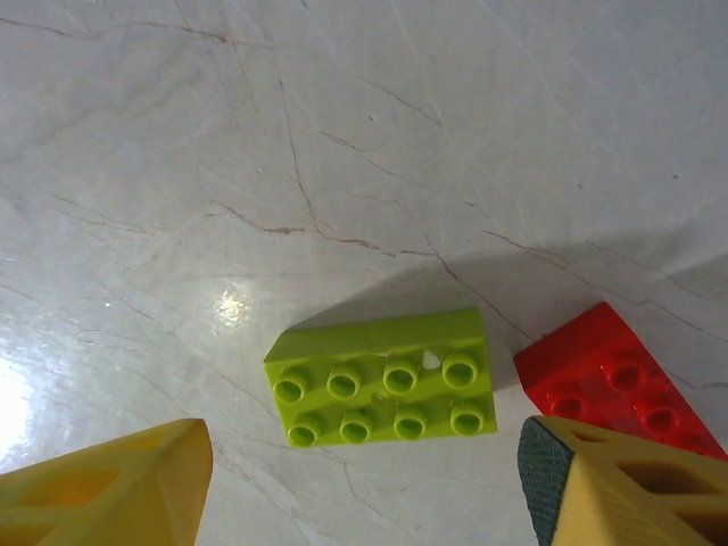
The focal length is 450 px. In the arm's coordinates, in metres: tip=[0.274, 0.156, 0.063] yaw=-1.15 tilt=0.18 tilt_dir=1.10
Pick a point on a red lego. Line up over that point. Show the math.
Red lego: at (609, 381)
Where the gripper would land: (378, 363)
Gap right in the image: about 0.059 m
Gap up in the image: about 0.000 m
Image right, in the arm's axes = (cos(yaw), sin(yaw)) = (cos(-1.15), sin(-1.15)) = (0.408, -0.913)
Image up, in the arm's axes = (-sin(yaw), cos(yaw)) = (0.913, 0.408)
Move = gap right * image right + gap up * image up = 0.059 * (0.408, -0.913) + 0.000 * (0.913, 0.408) = (0.024, -0.054) m
Goal = tip + move = (0.274, 0.156) + (0.024, -0.054) = (0.298, 0.102) m
Length of the move = sqrt(0.024^2 + (-0.054)^2) = 0.059 m
Lined up already (within 0.02 m)? 0.059 >= 0.02, so no
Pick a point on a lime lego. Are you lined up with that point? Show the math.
Lime lego: at (386, 379)
Where the gripper would land: (378, 363)
Gap right in the image: about 0.003 m
Gap up in the image: about -0.003 m
Image right, in the arm's axes = (cos(yaw), sin(yaw)) = (cos(-1.15), sin(-1.15)) = (0.408, -0.913)
Image up, in the arm's axes = (-sin(yaw), cos(yaw)) = (0.913, 0.408)
Move = gap right * image right + gap up * image up = 0.003 * (0.408, -0.913) + (-0.003) * (0.913, 0.408) = (-0.002, -0.004) m
Goal = tip + move = (0.274, 0.156) + (-0.002, -0.004) = (0.272, 0.152) m
Length of the move = sqrt((-0.002)^2 + (-0.004)^2) = 0.004 m
Lined up (within 0.02 m)? 0.004 < 0.02, so yes
